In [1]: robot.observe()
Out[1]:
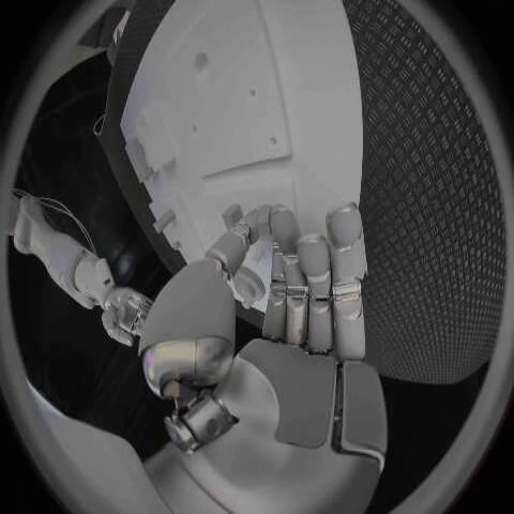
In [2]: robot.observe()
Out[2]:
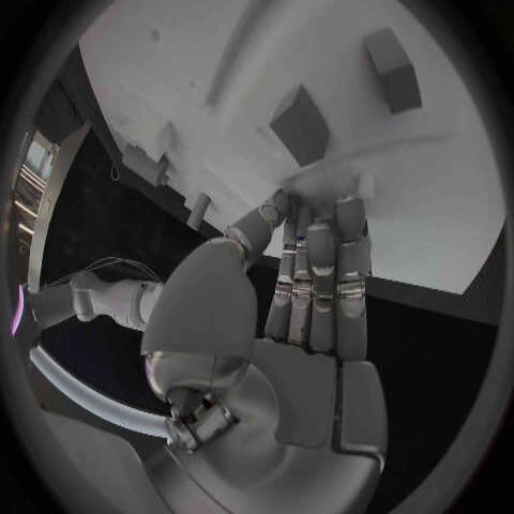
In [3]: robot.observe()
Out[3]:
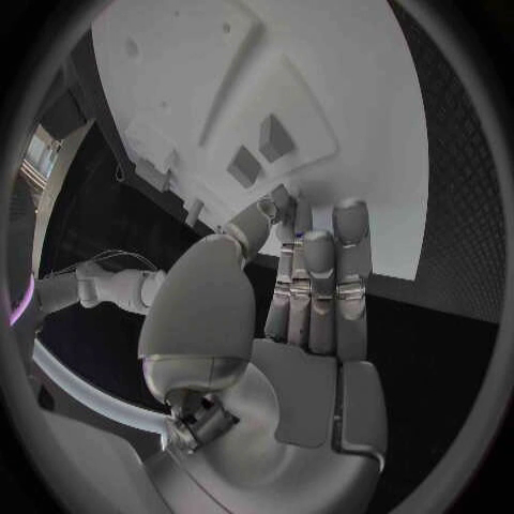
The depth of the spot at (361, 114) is 49 mm.
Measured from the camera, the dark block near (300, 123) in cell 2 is 41 mm away.
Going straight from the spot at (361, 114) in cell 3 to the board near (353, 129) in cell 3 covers 8 mm.
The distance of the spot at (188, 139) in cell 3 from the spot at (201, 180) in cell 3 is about 76 mm.
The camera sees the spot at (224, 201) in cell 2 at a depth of 163 mm.
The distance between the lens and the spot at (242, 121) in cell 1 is 91 mm.
